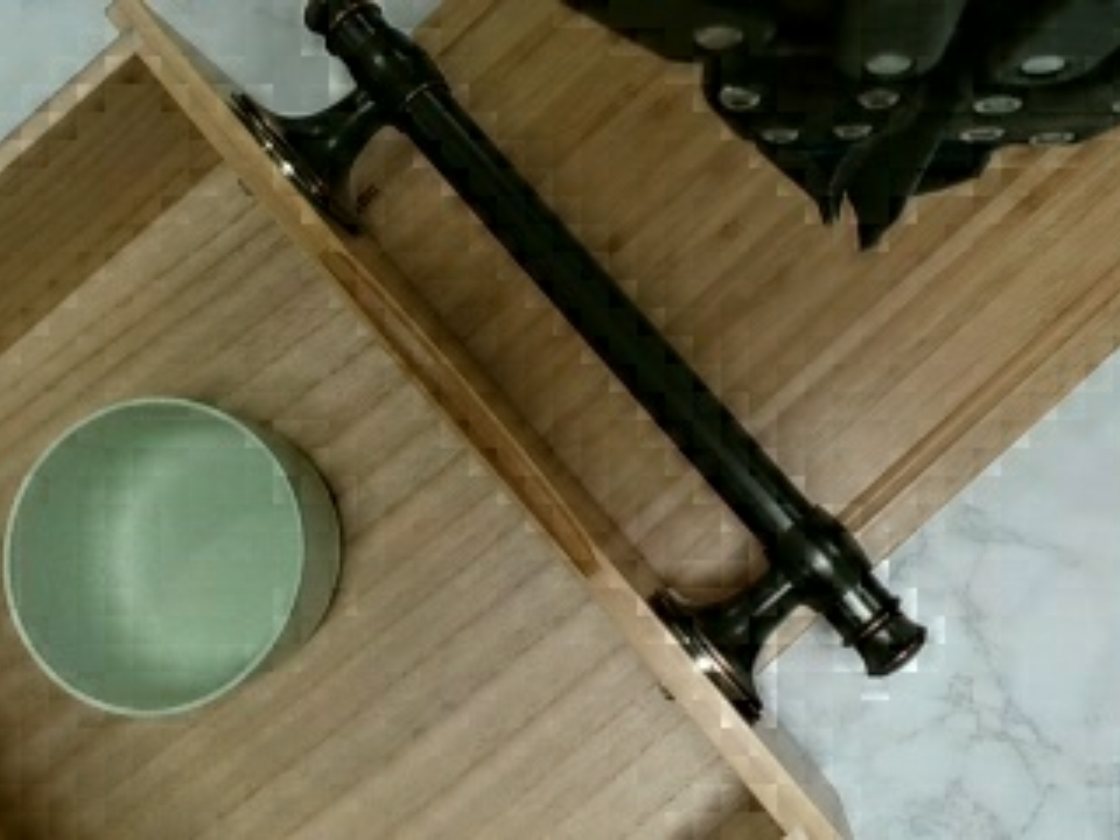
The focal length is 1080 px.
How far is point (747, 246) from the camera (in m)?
0.448
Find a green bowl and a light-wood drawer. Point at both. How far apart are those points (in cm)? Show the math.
Green bowl: pixel (152, 554), depth ≈ 43.0 cm
Light-wood drawer: pixel (460, 666), depth ≈ 42.4 cm
Difference across the image ≈ 13.0 cm
Depth difference = 43.0 - 42.4 = 0.6 cm
Total distance = √(difference across the image² + depth difference²) = √(13.0² + 0.6²) = 13.0 cm
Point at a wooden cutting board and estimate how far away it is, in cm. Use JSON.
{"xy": [964, 330], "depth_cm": 43.7}
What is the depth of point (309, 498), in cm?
39.4
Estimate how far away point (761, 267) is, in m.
0.447
